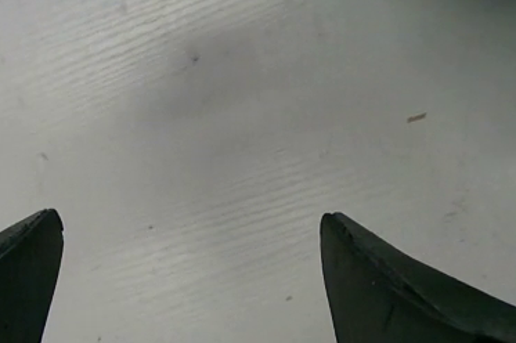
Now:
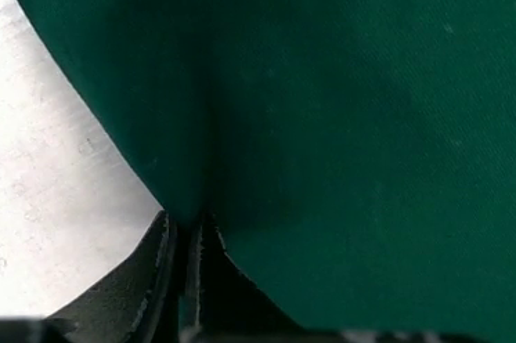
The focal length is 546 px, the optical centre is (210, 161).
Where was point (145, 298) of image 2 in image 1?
on the gripper
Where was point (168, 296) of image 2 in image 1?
on the gripper
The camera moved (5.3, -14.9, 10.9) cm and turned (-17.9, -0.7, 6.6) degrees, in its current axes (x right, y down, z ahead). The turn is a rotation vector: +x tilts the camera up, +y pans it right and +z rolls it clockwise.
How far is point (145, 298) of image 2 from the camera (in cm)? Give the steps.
Same point in image 1: it moves with the camera, so can't triangulate
Depth by eye ≈ 8.6 cm
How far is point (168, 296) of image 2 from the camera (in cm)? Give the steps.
Same point in image 1: it moves with the camera, so can't triangulate
Depth by eye ≈ 9.0 cm
